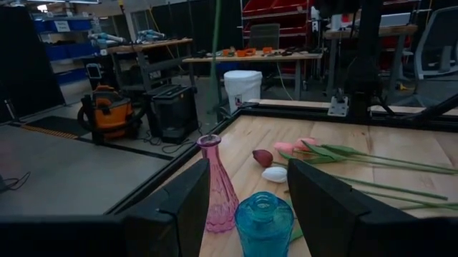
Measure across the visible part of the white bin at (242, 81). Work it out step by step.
Physical size ~ 39.3 cm
Opposite edges: (227, 93), (260, 85)
Size in pixels = sqrt((260 - 227)**2 + (93 - 85)**2) = 34 px
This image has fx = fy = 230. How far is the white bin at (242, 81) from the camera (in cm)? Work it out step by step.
Distance = focal length * physical size / size in pixels = 230 * 39.3 / 34 = 265.9 cm
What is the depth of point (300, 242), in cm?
32.1
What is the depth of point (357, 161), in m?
0.482
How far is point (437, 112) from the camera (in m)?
0.561
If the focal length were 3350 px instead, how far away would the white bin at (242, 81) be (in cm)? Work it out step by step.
Distance = focal length * physical size / size in pixels = 3350 * 39.3 / 34 = 3872.2 cm
